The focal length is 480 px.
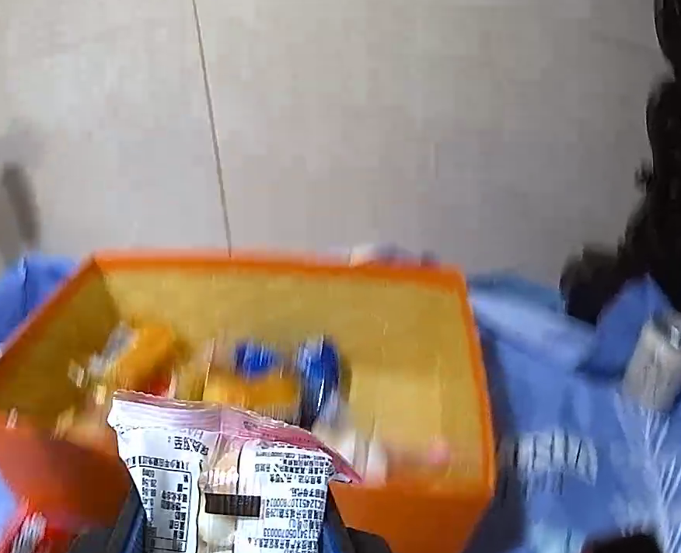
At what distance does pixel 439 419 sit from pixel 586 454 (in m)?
0.138

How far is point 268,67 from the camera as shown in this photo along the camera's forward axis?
460 mm

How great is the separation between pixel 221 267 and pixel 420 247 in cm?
23.8

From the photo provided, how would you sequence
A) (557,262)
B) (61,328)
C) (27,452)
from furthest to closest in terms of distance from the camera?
(557,262), (61,328), (27,452)

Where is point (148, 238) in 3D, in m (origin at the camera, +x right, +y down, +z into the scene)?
(-0.238, -0.054, 0.570)

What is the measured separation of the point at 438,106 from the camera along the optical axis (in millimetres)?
466

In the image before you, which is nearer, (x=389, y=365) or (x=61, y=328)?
(x=61, y=328)

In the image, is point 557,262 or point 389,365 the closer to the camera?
point 389,365

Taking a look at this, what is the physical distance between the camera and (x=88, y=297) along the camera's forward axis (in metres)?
0.397

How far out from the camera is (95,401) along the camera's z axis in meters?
0.379

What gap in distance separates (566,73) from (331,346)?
1.224ft

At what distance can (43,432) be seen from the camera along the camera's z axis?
22.0 centimetres

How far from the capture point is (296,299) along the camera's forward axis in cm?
41.8

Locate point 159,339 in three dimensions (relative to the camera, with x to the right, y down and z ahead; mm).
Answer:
(-162, 55, 406)

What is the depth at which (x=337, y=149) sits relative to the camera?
49.8cm

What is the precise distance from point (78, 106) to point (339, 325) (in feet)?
1.304

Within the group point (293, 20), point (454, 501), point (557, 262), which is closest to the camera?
point (454, 501)

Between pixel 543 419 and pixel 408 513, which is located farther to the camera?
pixel 543 419

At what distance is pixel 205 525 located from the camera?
95mm

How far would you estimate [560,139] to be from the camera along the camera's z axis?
462 millimetres

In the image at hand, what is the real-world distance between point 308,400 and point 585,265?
31.1 centimetres

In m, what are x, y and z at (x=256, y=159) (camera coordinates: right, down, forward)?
(-0.086, -0.130, 0.512)

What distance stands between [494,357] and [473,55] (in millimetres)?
300
